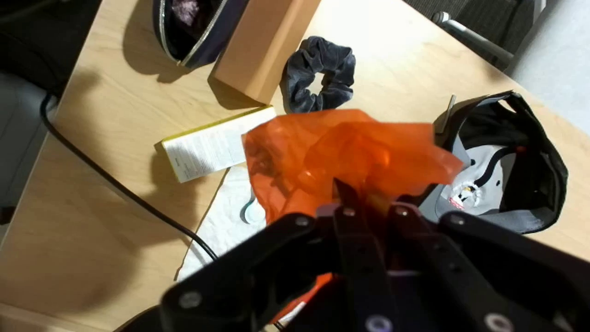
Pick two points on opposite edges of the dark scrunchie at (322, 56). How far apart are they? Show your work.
Real size ≈ 8.2 cm
Opposite edges: (285, 72), (353, 78)
Apparent size = √((353 − 285)² + (78 − 72)²) = 68 px
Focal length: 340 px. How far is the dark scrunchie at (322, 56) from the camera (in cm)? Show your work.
Depth = focal length × real size ÷ apparent size = 340 × 8.2 ÷ 68 = 41.0 cm
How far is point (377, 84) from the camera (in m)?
0.440
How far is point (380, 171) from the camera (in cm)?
15.1
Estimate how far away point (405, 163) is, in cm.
14.6
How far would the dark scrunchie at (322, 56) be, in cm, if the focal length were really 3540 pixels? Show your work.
Depth = focal length × real size ÷ apparent size = 3540 × 8.2 ÷ 68 = 426.9 cm
